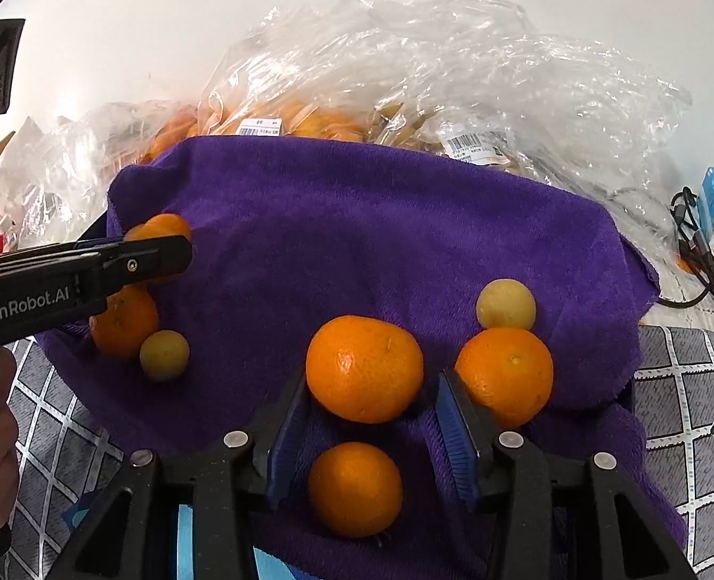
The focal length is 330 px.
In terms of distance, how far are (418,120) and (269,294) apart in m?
0.159

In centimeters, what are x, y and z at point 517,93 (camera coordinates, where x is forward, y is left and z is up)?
(20.0, -12.3, 15.4)

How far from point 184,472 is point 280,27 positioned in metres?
0.323

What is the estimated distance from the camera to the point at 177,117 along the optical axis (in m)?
0.271

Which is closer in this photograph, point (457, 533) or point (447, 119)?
point (457, 533)

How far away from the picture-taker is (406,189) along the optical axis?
196mm

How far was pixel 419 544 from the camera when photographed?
8.6cm

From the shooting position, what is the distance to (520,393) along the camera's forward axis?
9.8 cm

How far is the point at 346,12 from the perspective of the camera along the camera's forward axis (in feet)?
0.705

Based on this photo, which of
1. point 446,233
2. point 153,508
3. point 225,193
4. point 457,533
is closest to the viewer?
point 153,508

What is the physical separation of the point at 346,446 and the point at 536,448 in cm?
5.7

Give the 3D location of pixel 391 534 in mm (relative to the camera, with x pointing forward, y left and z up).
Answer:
(89, -11, -84)

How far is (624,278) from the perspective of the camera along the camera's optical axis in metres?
0.119

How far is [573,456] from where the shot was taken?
0.094 m

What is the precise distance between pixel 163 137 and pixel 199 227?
141 millimetres

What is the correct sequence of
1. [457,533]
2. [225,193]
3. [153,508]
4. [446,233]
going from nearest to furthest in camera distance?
[153,508] → [457,533] → [446,233] → [225,193]

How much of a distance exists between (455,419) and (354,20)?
1.013 ft

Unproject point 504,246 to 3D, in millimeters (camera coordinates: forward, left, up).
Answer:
(173, -84, 25)

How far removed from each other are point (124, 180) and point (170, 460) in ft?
0.722

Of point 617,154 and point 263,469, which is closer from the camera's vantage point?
point 263,469

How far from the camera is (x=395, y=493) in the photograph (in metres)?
0.085

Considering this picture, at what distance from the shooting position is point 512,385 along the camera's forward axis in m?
0.099

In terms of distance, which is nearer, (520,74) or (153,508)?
(153,508)
